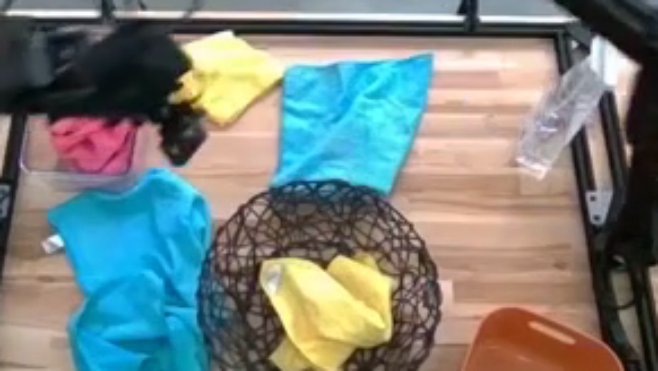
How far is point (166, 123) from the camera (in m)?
0.826
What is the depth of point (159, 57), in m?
0.719
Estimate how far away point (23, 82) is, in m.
0.677
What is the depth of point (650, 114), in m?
0.685
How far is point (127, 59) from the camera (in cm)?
70.2
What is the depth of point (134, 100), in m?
0.792
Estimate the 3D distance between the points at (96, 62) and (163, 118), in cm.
14.0
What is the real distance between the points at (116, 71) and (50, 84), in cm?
6.4
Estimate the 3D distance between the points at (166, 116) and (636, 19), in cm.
49.6
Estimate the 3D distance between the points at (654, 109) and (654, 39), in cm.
7.4
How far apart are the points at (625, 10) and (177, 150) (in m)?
0.474
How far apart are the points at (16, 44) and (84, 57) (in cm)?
6.4
